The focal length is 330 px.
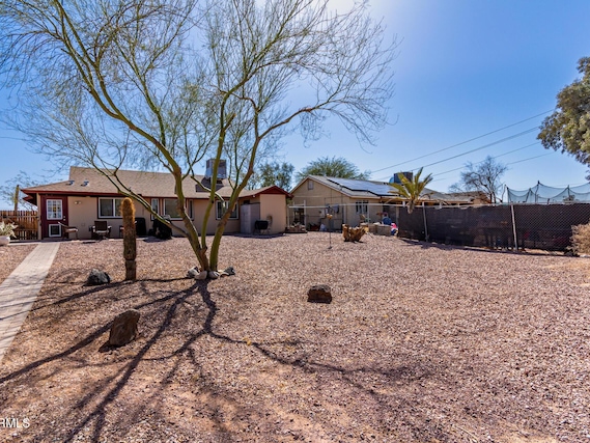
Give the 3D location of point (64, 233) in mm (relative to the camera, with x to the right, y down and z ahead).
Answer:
(-10821, 583, 15266)

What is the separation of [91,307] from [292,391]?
12.4 ft

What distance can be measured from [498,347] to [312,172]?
118ft

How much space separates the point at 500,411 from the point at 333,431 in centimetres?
120

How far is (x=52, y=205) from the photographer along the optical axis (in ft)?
50.2

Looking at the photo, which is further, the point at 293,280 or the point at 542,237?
the point at 542,237

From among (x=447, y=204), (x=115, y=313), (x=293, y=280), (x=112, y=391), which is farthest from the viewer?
(x=447, y=204)

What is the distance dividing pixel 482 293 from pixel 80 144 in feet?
29.6

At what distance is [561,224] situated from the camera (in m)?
9.57

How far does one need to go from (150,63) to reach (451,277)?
713cm

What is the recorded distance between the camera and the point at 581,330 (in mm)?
3651

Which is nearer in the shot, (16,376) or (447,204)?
(16,376)

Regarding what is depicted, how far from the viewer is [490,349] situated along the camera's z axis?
3.35 m

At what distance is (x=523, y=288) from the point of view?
5610 millimetres

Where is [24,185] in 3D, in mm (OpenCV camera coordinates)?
(-9686, -1299, 11594)

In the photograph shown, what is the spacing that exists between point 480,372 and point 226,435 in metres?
2.18

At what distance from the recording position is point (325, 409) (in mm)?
2368

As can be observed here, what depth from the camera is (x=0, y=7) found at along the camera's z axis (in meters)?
4.45

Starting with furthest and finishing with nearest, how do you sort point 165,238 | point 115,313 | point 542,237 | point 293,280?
point 165,238 > point 542,237 > point 293,280 > point 115,313

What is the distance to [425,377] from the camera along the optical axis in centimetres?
282

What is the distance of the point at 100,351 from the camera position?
3.43m

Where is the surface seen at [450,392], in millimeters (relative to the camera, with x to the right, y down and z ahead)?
(1198, 1320, 2571)

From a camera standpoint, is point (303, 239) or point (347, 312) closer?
point (347, 312)
